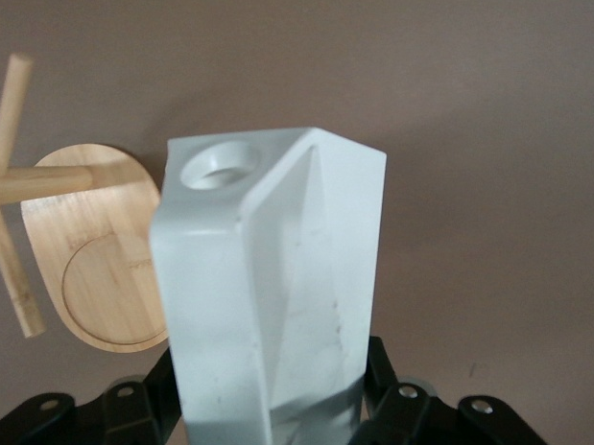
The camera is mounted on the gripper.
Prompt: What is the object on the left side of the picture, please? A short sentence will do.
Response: It is a light wooden stand with a rounded base and rod-like arms.

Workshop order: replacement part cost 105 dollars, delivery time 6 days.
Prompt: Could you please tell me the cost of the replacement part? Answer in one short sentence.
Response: The replacement part cost 105 dollars.

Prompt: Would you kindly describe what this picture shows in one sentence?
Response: A white, angular object with a round recess in its end is between two black gripper fingers, with a light wooden stand on a plain brownish surface to the left.

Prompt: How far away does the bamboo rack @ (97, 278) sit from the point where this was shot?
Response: 0.378 metres.

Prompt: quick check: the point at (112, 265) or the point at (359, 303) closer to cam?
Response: The point at (359, 303).

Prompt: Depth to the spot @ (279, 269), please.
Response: 0.101 metres.

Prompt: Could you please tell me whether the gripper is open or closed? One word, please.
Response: Open

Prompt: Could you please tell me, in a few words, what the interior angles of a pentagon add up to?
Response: 540 degrees

